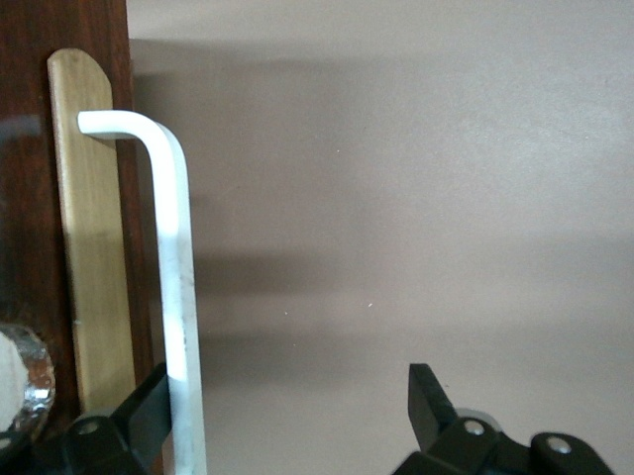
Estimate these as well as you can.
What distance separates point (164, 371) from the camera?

14.0 centimeters

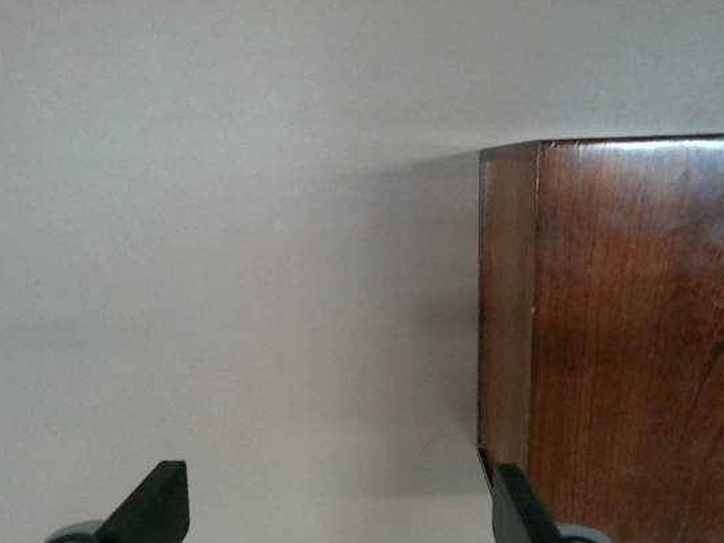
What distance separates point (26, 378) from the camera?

61.1 centimeters

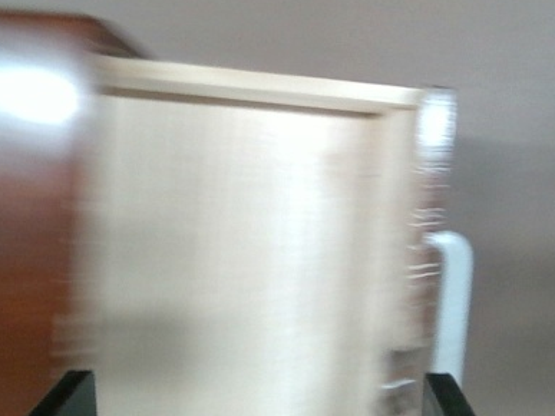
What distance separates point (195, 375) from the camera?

33.7 centimeters

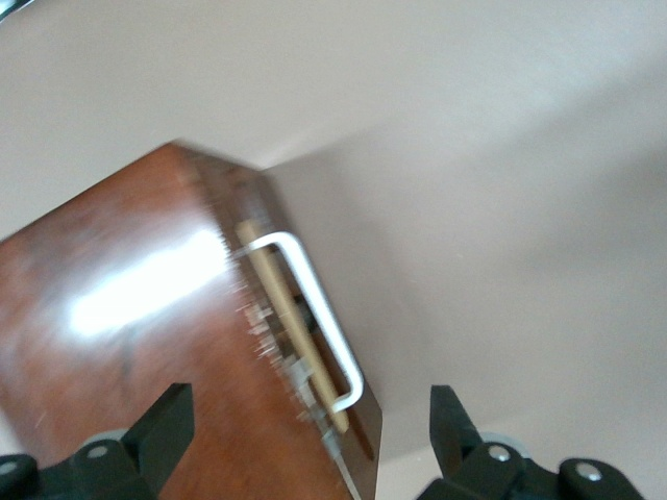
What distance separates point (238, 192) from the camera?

36.8 centimeters

